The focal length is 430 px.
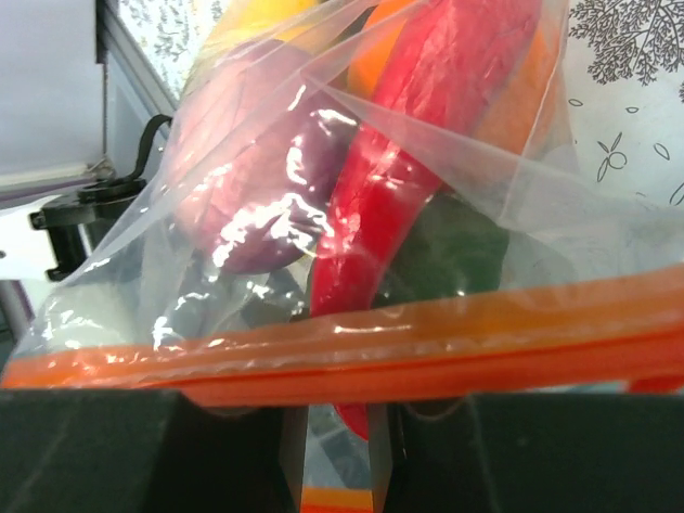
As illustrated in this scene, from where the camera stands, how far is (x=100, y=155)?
0.70 metres

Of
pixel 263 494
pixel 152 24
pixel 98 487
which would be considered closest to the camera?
pixel 98 487

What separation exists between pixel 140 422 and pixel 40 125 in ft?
2.38

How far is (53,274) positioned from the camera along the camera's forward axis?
336 mm

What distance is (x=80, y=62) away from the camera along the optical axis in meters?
0.57

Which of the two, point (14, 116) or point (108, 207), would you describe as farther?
point (14, 116)

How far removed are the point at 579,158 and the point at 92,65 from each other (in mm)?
635

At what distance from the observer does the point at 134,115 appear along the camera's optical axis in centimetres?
54.9

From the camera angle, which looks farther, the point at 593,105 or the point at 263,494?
the point at 593,105

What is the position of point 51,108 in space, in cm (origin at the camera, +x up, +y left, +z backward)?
(20.6, 40.5, -59.1)

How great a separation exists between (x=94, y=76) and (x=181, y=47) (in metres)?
0.27

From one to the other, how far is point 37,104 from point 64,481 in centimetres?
70.9

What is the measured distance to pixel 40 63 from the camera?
0.54 metres

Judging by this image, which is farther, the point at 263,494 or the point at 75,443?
the point at 263,494

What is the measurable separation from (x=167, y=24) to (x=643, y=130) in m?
0.42

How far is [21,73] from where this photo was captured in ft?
1.75

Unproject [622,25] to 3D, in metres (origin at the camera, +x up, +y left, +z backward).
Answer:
(0.087, -0.106, -0.159)

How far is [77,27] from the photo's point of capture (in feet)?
1.75

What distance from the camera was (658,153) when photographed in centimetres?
16.1

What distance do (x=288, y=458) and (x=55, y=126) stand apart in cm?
70.4

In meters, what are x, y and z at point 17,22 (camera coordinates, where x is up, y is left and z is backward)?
(0.270, 0.373, -0.492)

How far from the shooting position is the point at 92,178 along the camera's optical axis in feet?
2.24

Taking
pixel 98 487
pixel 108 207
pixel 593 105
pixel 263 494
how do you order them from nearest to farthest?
1. pixel 98 487
2. pixel 263 494
3. pixel 593 105
4. pixel 108 207
